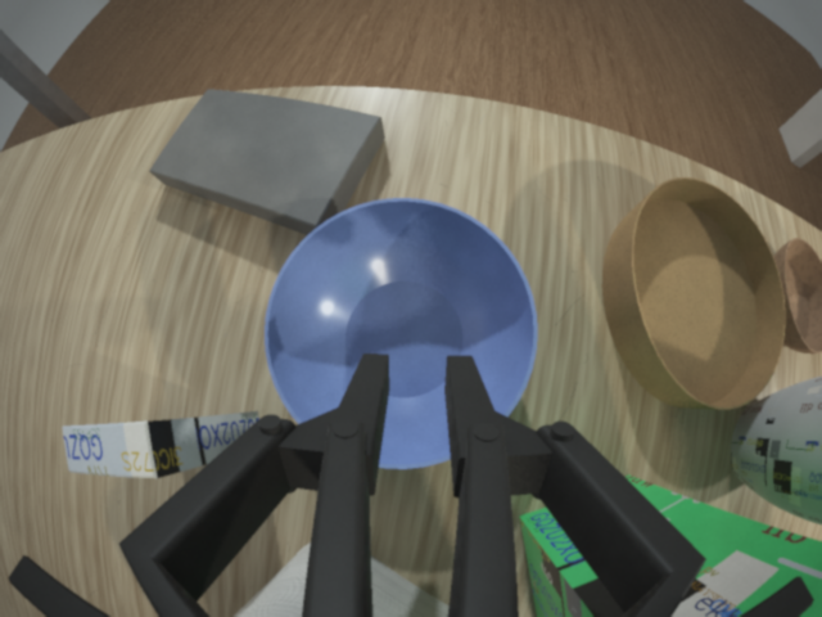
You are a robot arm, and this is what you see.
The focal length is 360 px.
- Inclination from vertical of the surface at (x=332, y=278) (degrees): 42°
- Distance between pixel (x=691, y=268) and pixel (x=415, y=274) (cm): 16 cm
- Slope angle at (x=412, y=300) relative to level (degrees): 0°
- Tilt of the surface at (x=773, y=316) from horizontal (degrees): 90°
